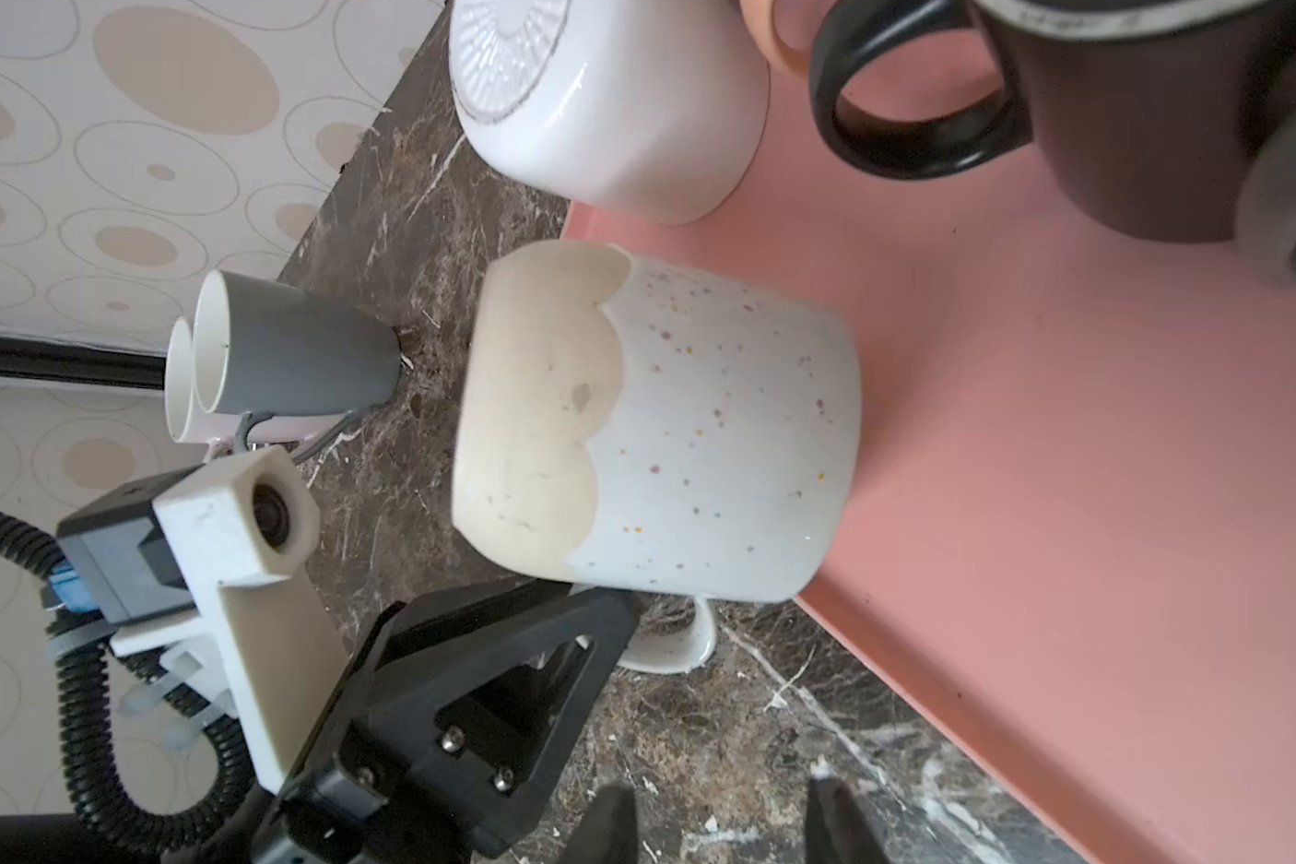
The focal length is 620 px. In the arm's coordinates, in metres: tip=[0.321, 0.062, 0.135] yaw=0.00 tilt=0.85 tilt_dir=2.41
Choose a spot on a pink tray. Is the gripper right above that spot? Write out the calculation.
Pink tray: pixel (1216, 561)
Where the gripper would land: (974, 656)
Error right in the image ~ 0.059 m
Error up in the image ~ 0.030 m
Image right, in the arm's axes = (cos(yaw), sin(yaw)) = (cos(0.00), sin(0.00)) = (1.000, 0.000)
Image up, in the arm's axes = (-sin(yaw), cos(yaw)) = (0.000, 1.000)
Move = error right * image right + error up * image up = 0.059 * (1.000, 0.000) + 0.030 * (0.000, 1.000) = (0.059, 0.030) m
New position = tip + move = (0.321, 0.062) + (0.059, 0.030) = (0.380, 0.092) m
Length of the move = sqrt(0.059**2 + 0.030**2) = 0.066 m
Lined up (within 0.02 m)? 0.066 >= 0.02, so no
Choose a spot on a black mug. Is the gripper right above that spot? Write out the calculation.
Black mug: pixel (1167, 30)
Where the gripper would land: (974, 656)
Error right in the image ~ 0.059 m
Error up in the image ~ 0.102 m
Image right, in the arm's axes = (cos(yaw), sin(yaw)) = (cos(0.00), sin(0.00)) = (1.000, 0.000)
Image up, in the arm's axes = (-sin(yaw), cos(yaw)) = (0.000, 1.000)
Move = error right * image right + error up * image up = 0.059 * (1.000, 0.000) + 0.102 * (0.000, 1.000) = (0.059, 0.102) m
New position = tip + move = (0.321, 0.062) + (0.059, 0.102) = (0.380, 0.164) m
Length of the move = sqrt(0.059**2 + 0.102**2) = 0.118 m
Lined up (within 0.02 m)? 0.118 >= 0.02, so no
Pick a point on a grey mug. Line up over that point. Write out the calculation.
Grey mug: pixel (288, 353)
Where the gripper would land: (974, 656)
Error right in the image ~ -0.376 m
Error up in the image ~ 0.129 m
Image right, in the arm's axes = (cos(yaw), sin(yaw)) = (cos(0.00), sin(0.00)) = (1.000, 0.000)
Image up, in the arm's axes = (-sin(yaw), cos(yaw)) = (0.000, 1.000)
Move = error right * image right + error up * image up = -0.376 * (1.000, 0.000) + 0.129 * (0.000, 1.000) = (-0.376, 0.129) m
New position = tip + move = (0.321, 0.062) + (-0.376, 0.129) = (-0.055, 0.191) m
Length of the move = sqrt((-0.376)**2 + 0.129**2) = 0.398 m
Lined up before the move (within 0.02 m)? 0.398 >= 0.02, so no
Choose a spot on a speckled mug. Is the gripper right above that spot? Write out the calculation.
Speckled mug: pixel (663, 395)
Where the gripper would land: (974, 656)
Error right in the image ~ -0.036 m
Error up in the image ~ 0.067 m
Image right, in the arm's axes = (cos(yaw), sin(yaw)) = (cos(0.00), sin(0.00)) = (1.000, 0.000)
Image up, in the arm's axes = (-sin(yaw), cos(yaw)) = (0.000, 1.000)
Move = error right * image right + error up * image up = -0.036 * (1.000, 0.000) + 0.067 * (0.000, 1.000) = (-0.036, 0.067) m
New position = tip + move = (0.321, 0.062) + (-0.036, 0.067) = (0.285, 0.129) m
Length of the move = sqrt((-0.036)**2 + 0.067**2) = 0.076 m
Lined up (within 0.02 m)? 0.076 >= 0.02, so no
